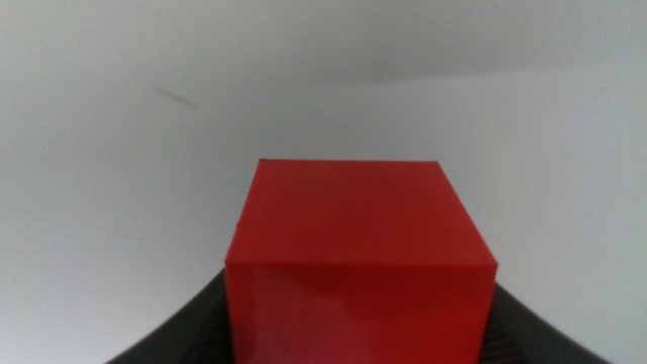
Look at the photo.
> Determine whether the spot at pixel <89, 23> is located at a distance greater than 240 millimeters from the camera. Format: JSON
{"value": false}
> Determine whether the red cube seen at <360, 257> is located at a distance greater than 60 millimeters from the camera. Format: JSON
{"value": true}
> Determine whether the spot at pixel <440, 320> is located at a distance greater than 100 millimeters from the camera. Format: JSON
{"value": false}
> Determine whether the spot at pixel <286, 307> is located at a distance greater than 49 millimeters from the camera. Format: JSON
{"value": true}
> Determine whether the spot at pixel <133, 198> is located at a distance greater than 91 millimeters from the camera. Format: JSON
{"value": true}
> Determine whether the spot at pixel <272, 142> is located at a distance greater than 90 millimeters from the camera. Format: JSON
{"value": true}
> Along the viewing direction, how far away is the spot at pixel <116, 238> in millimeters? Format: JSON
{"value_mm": 202}
